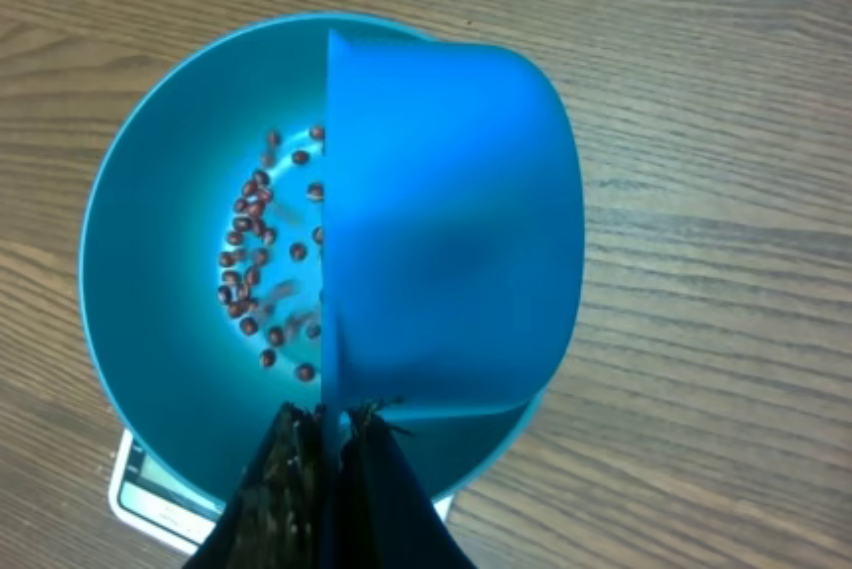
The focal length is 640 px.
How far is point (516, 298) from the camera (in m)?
0.095
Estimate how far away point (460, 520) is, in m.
0.287
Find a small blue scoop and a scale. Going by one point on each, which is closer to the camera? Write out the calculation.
Small blue scoop: pixel (452, 213), depth ≈ 9.3 cm
Scale: pixel (157, 506), depth ≈ 30.2 cm
Compare the depths: 9.3 < 30.2
Closer: small blue scoop
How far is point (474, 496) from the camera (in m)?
0.287
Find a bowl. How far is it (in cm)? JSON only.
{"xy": [197, 397], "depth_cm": 24.6}
